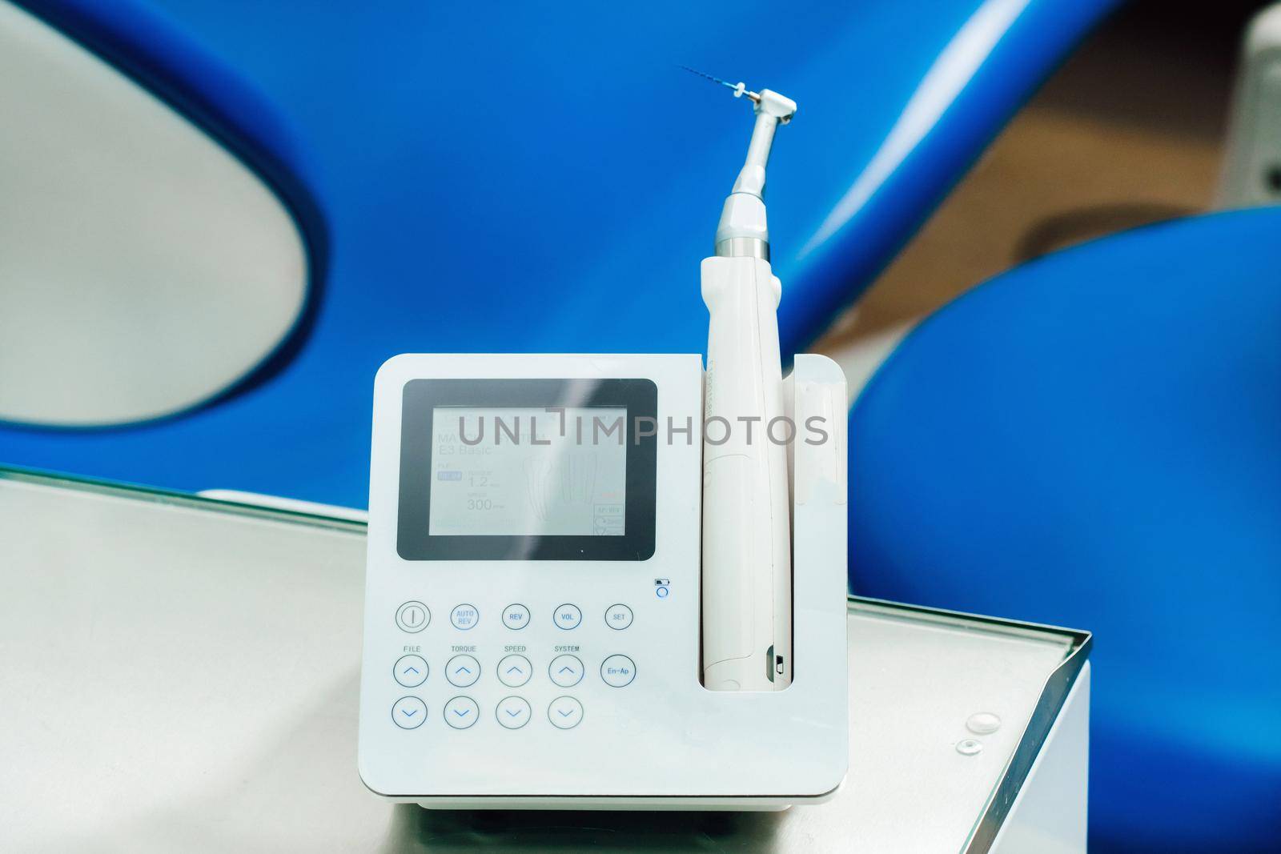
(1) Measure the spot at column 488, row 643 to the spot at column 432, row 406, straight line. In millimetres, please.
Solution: approx. 79mm
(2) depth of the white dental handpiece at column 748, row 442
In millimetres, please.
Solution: approx. 501mm
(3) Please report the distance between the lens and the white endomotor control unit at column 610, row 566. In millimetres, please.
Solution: approx. 510mm
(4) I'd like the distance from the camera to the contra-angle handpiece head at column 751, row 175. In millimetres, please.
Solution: approx. 535mm
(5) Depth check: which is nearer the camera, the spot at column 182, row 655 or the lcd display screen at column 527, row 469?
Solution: the lcd display screen at column 527, row 469
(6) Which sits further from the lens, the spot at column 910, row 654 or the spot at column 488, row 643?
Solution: the spot at column 910, row 654
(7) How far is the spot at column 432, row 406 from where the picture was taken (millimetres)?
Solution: approx. 513mm
